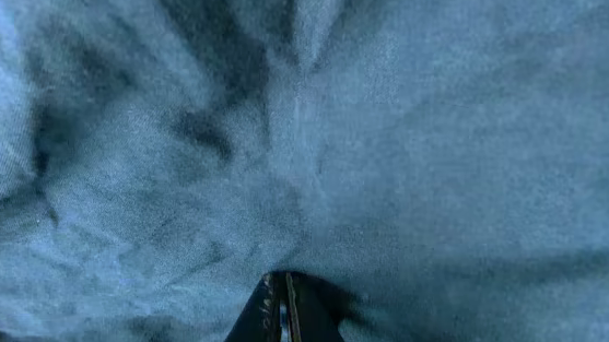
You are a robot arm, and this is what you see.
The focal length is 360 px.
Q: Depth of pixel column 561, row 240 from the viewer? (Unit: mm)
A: 74mm, roughly.
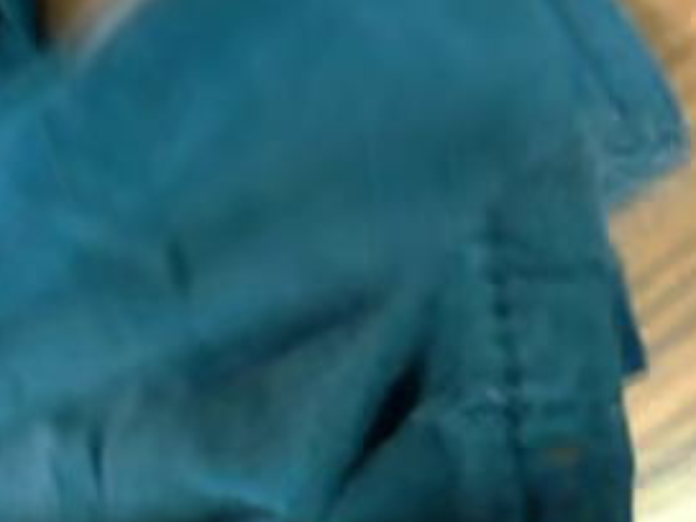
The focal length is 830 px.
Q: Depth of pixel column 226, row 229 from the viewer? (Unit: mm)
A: 213mm, roughly.
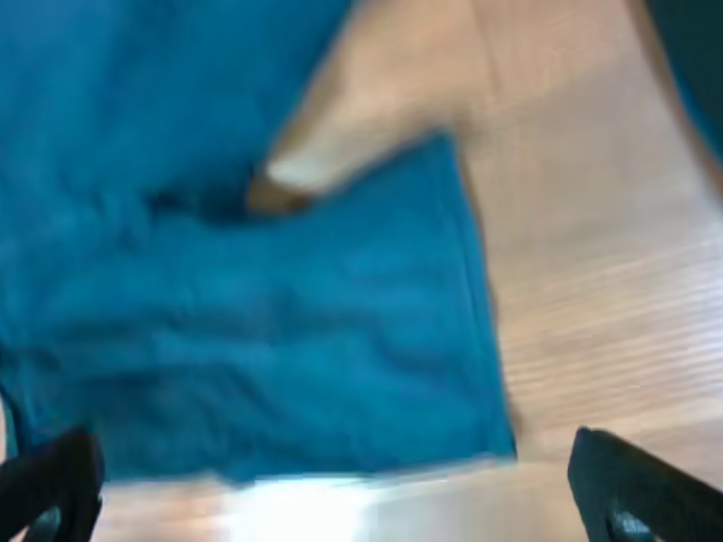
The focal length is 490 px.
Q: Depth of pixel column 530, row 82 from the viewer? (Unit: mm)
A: 297mm, roughly.
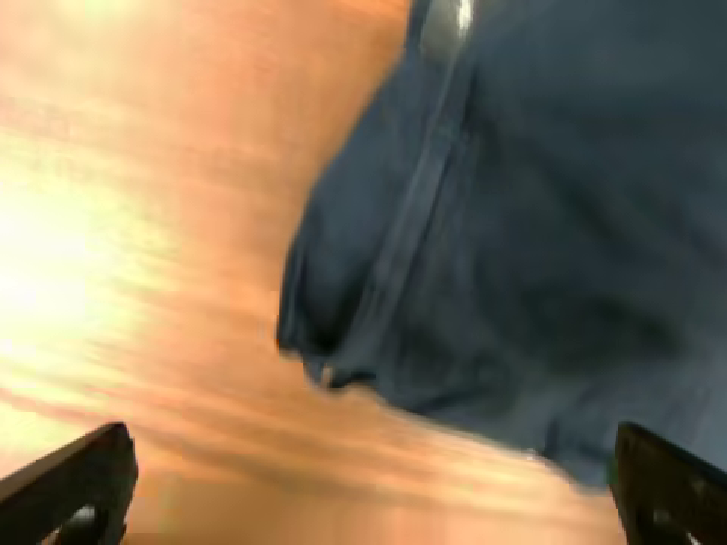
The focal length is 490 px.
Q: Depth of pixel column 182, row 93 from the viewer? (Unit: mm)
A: 210mm, roughly.
